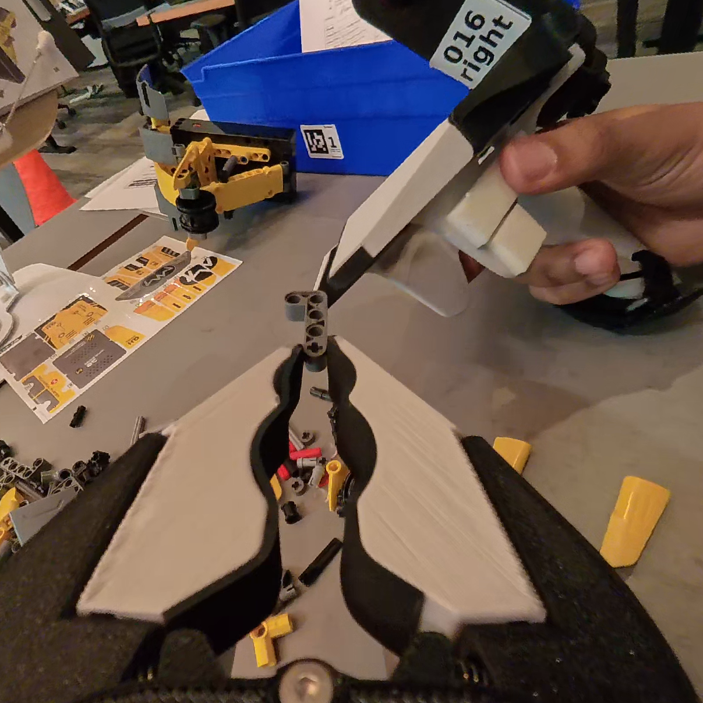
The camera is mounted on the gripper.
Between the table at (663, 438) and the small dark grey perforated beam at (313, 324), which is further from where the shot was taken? table
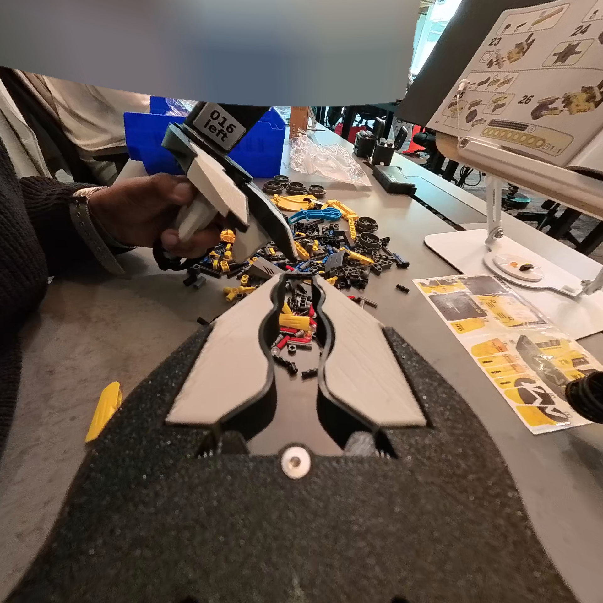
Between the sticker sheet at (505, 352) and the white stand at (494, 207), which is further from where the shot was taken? white stand
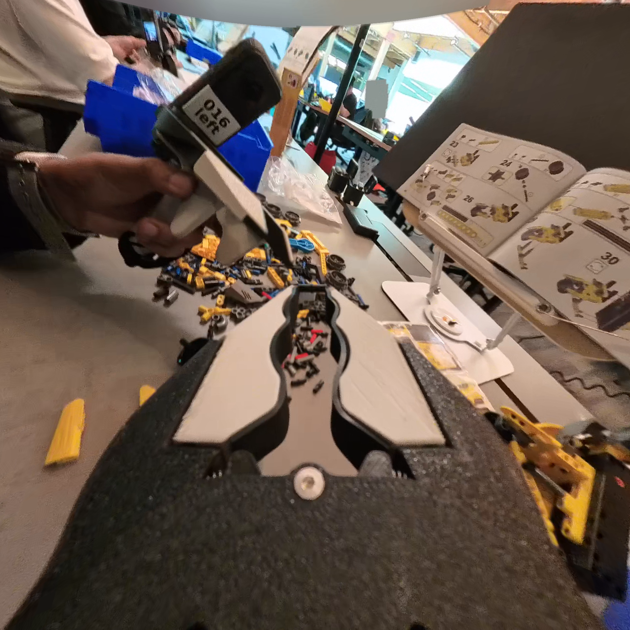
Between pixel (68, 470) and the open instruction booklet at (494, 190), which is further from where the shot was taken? open instruction booklet at (494, 190)
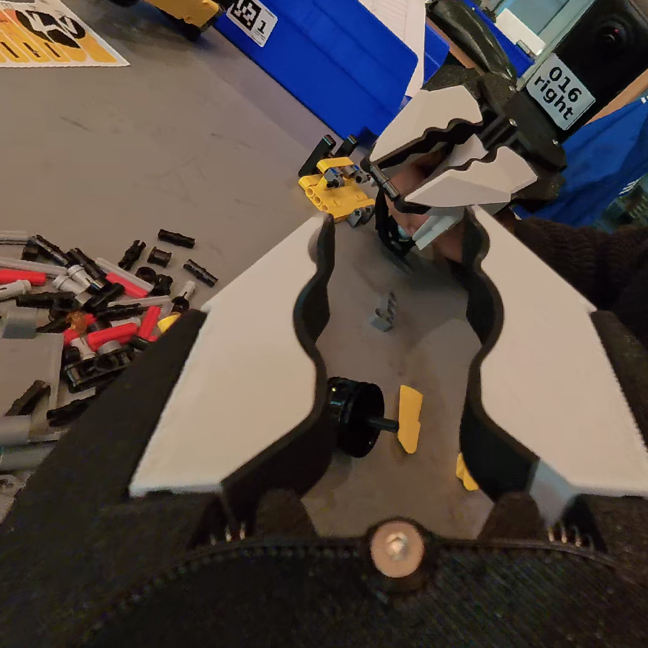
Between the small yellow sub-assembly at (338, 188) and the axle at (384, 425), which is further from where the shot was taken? small yellow sub-assembly
